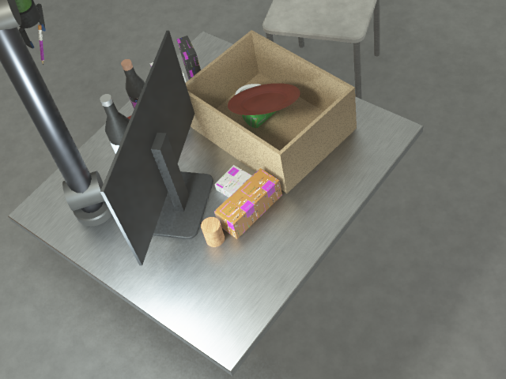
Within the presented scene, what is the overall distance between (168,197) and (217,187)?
0.140 metres

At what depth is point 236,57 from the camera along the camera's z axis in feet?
7.102

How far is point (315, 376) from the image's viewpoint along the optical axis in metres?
2.591

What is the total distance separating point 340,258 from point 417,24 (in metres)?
1.401

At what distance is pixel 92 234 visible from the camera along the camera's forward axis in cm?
201.1

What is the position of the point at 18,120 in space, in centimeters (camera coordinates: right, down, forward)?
(-116.7, -34.5, 359.3)

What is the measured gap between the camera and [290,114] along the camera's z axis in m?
2.167

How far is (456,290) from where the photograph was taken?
8.886 ft

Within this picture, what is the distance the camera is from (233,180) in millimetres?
2017

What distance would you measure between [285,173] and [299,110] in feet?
1.013

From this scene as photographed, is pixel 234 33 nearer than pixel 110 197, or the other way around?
pixel 110 197

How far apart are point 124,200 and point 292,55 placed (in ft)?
2.324

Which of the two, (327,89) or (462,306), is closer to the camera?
(327,89)

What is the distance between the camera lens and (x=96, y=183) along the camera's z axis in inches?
76.60

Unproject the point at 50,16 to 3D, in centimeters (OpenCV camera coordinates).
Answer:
(-113.9, -97.0, 405.1)

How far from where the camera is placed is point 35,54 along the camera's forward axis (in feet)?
12.720

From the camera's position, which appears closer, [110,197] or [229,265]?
[110,197]
